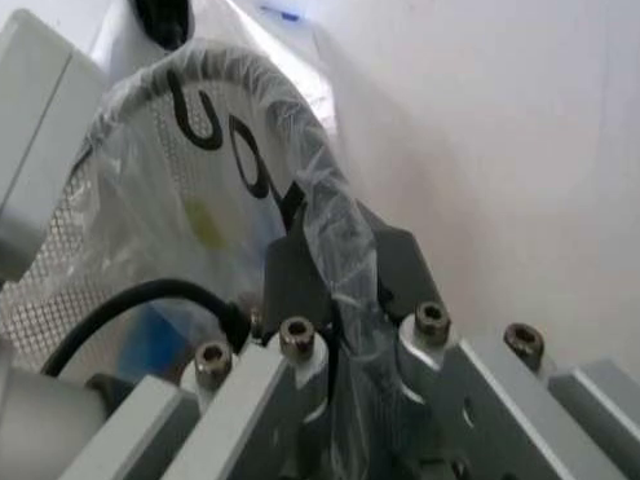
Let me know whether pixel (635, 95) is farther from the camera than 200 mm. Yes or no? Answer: Yes.
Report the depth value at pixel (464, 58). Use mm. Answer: Roughly 401 mm.
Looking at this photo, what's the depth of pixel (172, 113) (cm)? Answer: Roughly 16.1 cm.
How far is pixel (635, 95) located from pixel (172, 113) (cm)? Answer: Roughly 43.0 cm.
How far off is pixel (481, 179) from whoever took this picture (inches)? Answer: Roughly 17.0 in.
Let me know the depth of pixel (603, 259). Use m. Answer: Roughly 0.452 m.
